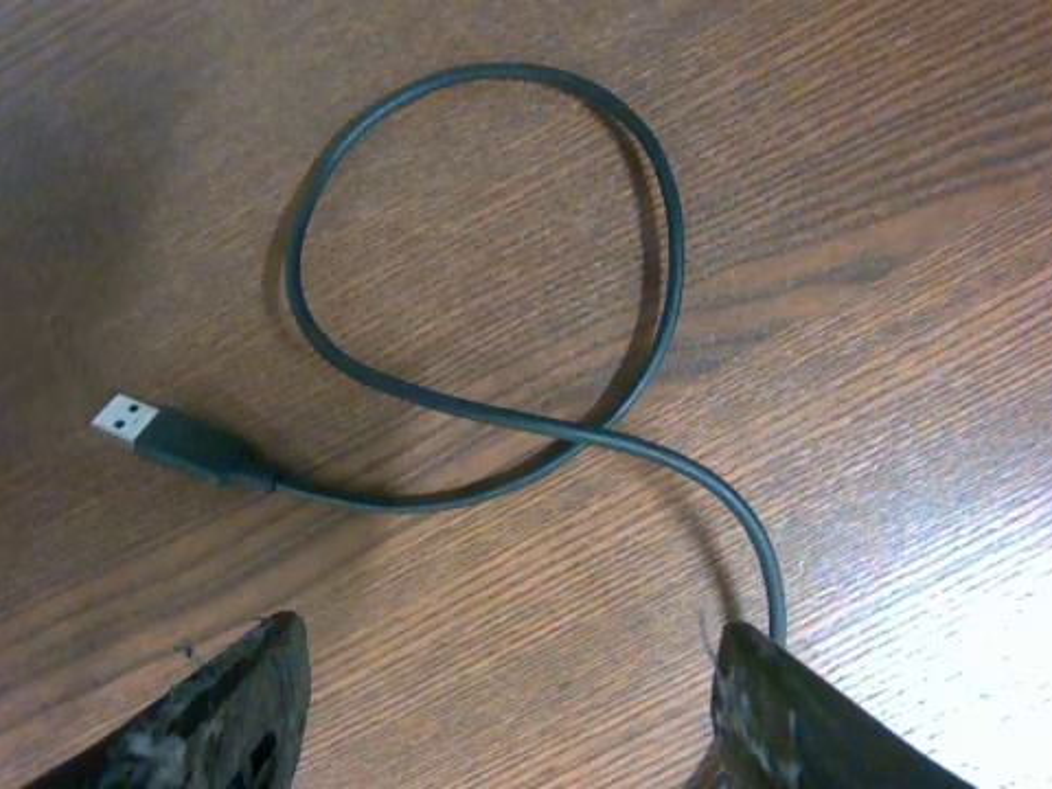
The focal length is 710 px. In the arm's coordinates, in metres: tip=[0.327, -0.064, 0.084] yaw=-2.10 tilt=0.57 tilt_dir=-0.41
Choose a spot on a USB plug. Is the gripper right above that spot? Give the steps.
USB plug: at (176, 439)
Spot straight below the gripper: (546, 572)
Error right in the picture ≈ -0.099 m
Error up in the picture ≈ 0.034 m
Picture right, in the arm's axes = (cos(yaw), sin(yaw)) = (cos(-2.10), sin(-2.10)) = (-0.505, -0.863)
Picture up, in the arm's axes = (-sin(yaw), cos(yaw)) = (0.863, -0.505)
Move = error right × picture right + error up × picture up = -0.099 × (-0.505, -0.863) + 0.034 × (0.863, -0.505) = (0.079, 0.068) m
New position = tip + move = (0.327, -0.064) + (0.079, 0.068) = (0.406, 0.004) m
Distance to move = √(0.079² + 0.068²) = 0.104 m
Lined up (within 0.02 m)? 0.104 ≥ 0.02, so no
